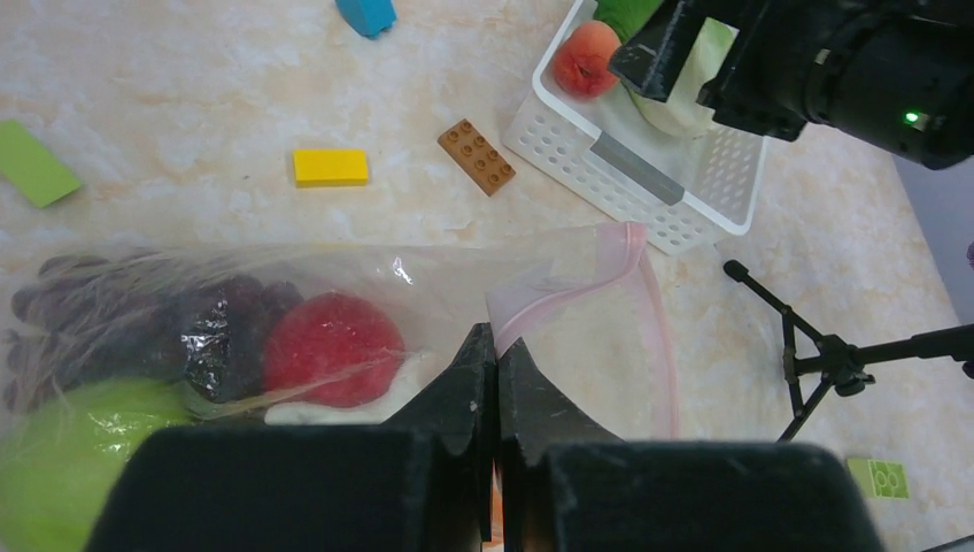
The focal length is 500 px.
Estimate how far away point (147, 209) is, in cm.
31.3
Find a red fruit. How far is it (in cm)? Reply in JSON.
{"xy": [335, 338], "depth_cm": 29.4}
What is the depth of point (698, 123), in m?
0.461
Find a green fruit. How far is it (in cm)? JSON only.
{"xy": [66, 451], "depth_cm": 23.4}
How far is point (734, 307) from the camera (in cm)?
47.6
